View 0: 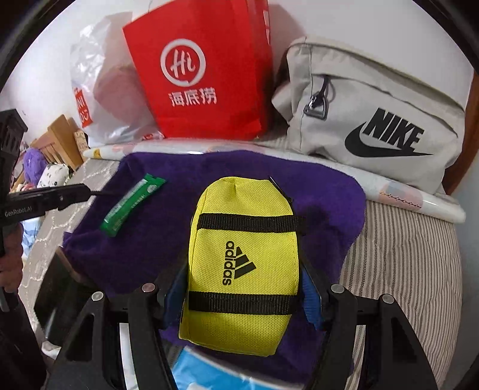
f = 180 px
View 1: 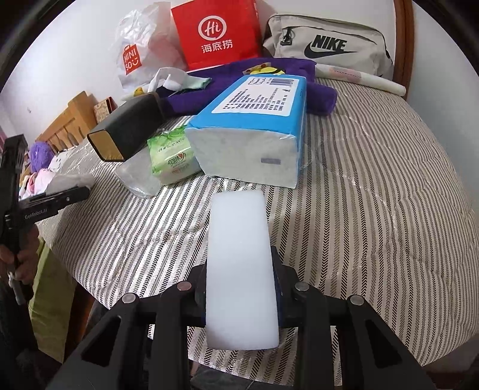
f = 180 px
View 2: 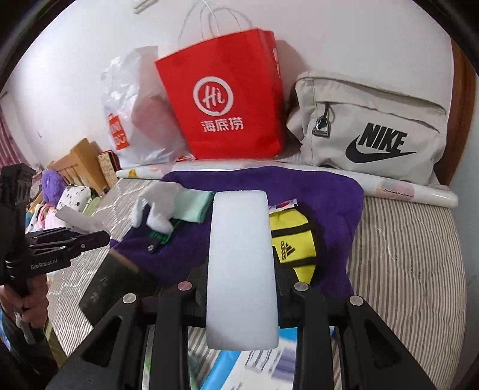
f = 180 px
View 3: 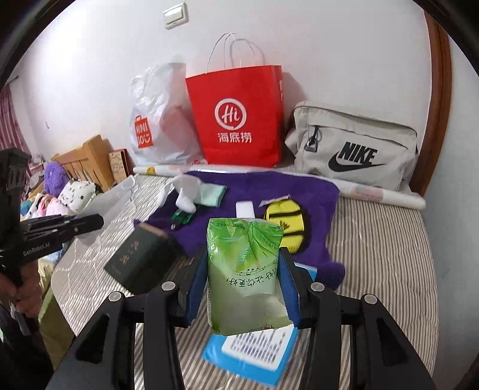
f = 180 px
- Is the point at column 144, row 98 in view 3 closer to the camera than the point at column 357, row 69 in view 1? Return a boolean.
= false
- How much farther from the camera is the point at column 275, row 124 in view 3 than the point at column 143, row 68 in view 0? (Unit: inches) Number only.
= 7.2
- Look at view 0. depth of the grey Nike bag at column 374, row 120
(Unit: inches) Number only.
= 6.7
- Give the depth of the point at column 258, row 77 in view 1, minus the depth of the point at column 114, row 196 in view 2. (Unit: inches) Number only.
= -10.0
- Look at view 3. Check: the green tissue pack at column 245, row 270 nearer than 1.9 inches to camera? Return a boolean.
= false
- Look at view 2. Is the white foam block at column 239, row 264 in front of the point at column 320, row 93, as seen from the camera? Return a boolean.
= true
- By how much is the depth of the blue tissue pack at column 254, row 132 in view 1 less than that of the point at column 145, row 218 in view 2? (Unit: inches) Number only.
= 7.4
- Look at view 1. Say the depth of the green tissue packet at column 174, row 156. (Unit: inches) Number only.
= 6.3
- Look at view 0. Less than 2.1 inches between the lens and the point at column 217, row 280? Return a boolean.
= false
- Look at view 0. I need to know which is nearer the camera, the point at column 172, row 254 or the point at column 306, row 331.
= point at column 306, row 331
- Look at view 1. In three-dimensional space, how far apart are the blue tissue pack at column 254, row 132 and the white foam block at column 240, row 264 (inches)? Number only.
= 3.3
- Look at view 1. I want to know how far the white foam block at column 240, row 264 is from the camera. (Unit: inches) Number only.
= 3.2
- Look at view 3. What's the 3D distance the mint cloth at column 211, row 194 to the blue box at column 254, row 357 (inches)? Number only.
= 13.3
